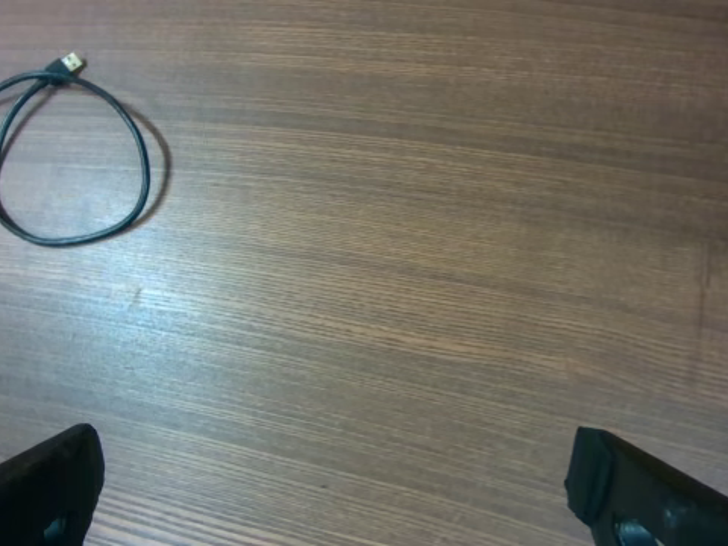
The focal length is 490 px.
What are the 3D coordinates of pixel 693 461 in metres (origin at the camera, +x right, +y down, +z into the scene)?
(0.193, 0.111, 0.294)

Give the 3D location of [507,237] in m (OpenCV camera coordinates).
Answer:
(0.097, -0.024, 0.338)

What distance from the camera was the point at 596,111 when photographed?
1.162 ft

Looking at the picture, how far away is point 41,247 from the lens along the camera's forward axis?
374 millimetres

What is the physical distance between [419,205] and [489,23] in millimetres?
159

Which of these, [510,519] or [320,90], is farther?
[320,90]

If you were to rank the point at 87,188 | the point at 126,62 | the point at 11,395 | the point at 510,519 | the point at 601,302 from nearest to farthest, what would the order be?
the point at 510,519
the point at 601,302
the point at 11,395
the point at 87,188
the point at 126,62

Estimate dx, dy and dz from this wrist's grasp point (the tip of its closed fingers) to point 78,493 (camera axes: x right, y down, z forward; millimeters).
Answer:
(-46, 4, -12)

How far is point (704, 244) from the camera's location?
324 millimetres

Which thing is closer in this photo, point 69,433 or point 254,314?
point 69,433

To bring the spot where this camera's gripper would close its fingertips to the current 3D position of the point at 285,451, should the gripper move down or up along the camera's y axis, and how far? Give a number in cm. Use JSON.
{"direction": "down", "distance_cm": 8.1}

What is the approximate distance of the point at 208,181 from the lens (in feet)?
1.223

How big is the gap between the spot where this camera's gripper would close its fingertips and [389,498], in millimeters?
235

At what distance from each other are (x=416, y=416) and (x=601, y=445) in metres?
0.235

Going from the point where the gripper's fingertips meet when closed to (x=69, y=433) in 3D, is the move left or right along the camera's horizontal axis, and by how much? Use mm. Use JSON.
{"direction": "left", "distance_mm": 47}

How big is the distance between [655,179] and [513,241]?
0.105 metres

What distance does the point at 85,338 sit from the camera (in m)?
0.351

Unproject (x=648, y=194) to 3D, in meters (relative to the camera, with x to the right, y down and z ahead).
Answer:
(0.191, -0.052, 0.336)

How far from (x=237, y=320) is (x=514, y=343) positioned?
188mm

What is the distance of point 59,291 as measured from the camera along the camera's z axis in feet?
1.189

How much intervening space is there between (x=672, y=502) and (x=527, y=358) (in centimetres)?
25.5

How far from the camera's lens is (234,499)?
0.313 meters

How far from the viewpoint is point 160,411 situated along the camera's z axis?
0.332m

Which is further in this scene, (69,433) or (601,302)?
(601,302)

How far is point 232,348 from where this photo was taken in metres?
0.338

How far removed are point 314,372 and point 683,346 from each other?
0.762ft

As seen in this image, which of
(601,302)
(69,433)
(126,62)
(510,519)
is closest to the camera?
(69,433)
